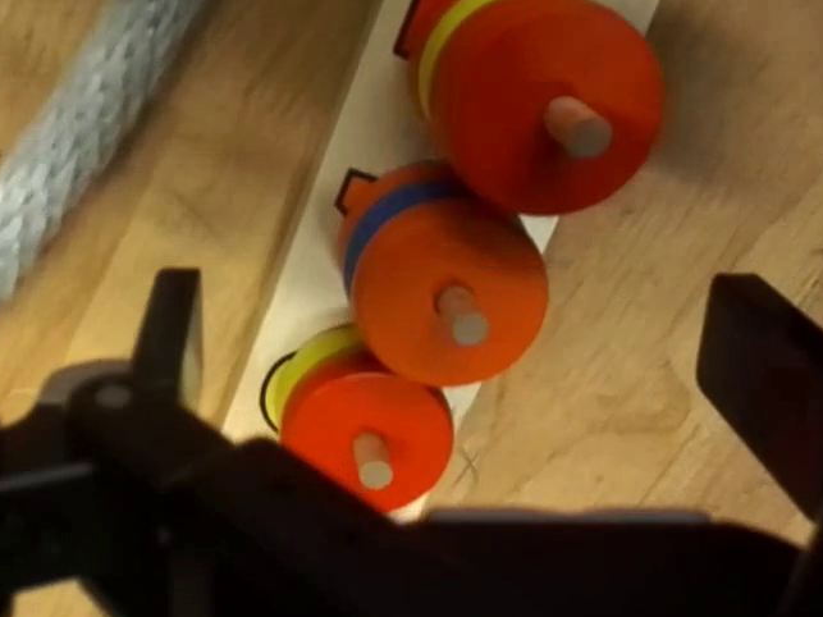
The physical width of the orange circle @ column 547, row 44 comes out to 3.8 cm.
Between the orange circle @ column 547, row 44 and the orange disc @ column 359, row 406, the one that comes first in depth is the orange circle.
